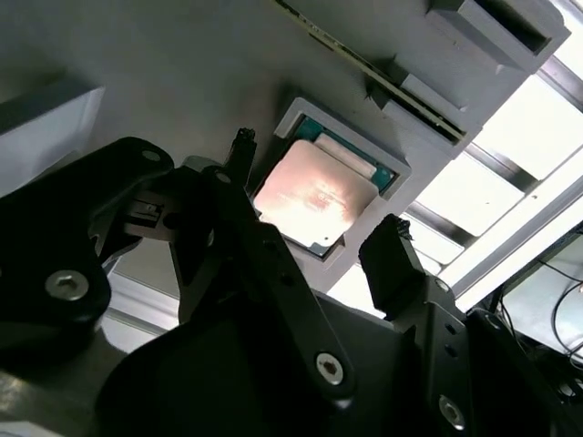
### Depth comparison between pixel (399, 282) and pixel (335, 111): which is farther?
pixel (335, 111)

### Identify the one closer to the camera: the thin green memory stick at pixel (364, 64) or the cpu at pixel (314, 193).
the thin green memory stick

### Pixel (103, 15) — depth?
about 0.132 m

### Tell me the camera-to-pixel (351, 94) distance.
about 0.145 m

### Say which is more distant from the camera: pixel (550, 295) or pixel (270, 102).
pixel (550, 295)

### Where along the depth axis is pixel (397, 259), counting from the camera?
about 0.128 m

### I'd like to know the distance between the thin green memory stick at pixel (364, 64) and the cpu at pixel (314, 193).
about 0.054 m

